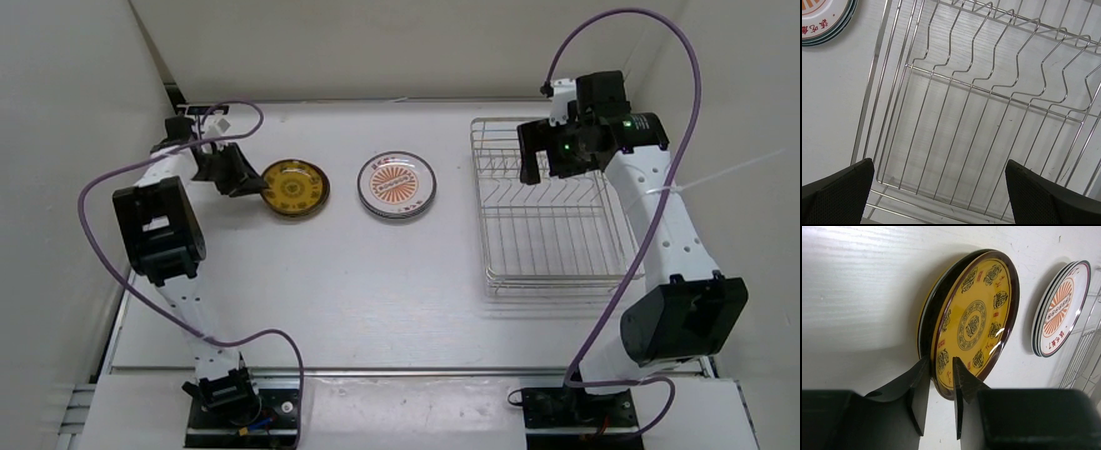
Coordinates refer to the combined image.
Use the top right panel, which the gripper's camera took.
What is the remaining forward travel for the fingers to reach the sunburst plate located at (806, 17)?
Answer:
10.3 in
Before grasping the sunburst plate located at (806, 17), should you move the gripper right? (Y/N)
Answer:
N
